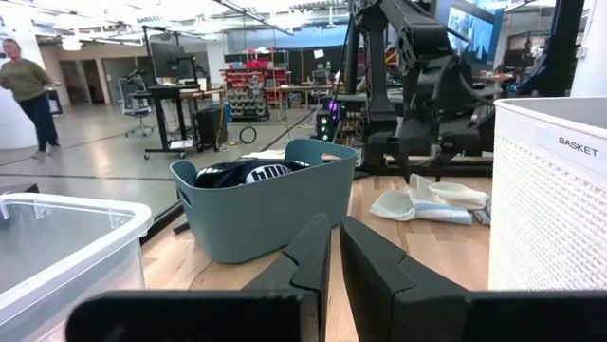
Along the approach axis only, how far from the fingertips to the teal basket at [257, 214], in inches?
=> Roughly 8.7 inches ahead of the tips.
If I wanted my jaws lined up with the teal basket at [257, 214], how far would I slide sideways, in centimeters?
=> It's 6.7 centimeters to the left.
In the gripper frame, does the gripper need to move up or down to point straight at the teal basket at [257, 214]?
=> It's down.
